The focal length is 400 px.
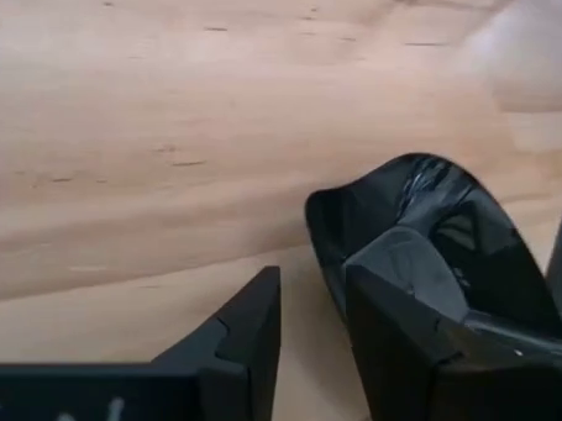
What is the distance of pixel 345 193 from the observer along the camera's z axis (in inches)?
5.05

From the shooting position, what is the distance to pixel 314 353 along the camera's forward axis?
0.129 meters

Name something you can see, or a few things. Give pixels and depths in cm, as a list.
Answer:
- glossy black dish (437,240): 14.3 cm

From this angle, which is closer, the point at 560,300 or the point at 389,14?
the point at 560,300

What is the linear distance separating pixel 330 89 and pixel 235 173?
0.060m

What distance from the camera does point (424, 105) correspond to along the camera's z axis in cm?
18.8

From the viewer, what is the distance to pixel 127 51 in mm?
135

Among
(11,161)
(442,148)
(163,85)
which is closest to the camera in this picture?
(11,161)

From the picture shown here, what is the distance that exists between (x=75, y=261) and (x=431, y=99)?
0.546ft

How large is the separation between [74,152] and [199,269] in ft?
0.166

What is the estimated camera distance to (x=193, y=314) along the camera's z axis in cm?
11.7

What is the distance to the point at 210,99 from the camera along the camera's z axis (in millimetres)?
142

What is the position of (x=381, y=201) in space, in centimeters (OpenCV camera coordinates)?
(3.4, -0.3, 13.5)

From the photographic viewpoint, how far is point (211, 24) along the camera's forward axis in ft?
0.501

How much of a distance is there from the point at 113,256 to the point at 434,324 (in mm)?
87

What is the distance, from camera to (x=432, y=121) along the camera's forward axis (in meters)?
0.187

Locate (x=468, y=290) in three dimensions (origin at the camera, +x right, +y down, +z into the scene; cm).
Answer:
(6.8, 2.9, 14.5)

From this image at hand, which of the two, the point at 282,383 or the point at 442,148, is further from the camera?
the point at 442,148
